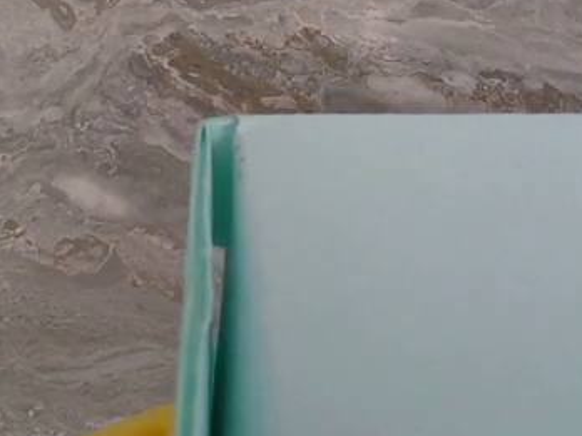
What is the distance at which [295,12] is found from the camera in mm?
332

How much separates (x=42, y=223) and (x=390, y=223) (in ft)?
0.670

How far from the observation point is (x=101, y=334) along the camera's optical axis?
236 mm

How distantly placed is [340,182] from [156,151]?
0.680 feet

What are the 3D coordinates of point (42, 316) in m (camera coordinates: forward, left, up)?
(0.233, 0.091, -0.036)

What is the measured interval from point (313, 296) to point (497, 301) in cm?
1.9

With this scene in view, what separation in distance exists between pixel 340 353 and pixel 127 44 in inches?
10.48

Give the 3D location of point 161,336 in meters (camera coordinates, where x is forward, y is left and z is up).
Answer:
(0.240, 0.048, -0.044)

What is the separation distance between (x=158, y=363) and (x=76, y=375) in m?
0.029

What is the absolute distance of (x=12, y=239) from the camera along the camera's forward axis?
0.800ft

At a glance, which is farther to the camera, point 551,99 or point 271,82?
point 551,99

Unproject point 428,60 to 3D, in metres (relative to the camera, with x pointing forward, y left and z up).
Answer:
(0.336, -0.068, 0.079)

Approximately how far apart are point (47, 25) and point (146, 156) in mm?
86

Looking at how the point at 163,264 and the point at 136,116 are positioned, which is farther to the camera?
the point at 136,116

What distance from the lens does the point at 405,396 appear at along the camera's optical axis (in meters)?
0.063

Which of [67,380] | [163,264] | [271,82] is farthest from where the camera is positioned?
[271,82]

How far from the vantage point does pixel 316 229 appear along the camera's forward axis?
7.6 centimetres

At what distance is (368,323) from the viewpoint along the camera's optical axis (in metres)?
0.068

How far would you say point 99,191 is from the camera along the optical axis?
262mm

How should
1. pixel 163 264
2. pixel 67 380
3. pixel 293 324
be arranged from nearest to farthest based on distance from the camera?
1. pixel 293 324
2. pixel 67 380
3. pixel 163 264

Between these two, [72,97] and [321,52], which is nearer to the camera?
[72,97]

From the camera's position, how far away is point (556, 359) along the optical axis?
6.8cm

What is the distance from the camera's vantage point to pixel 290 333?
67 mm
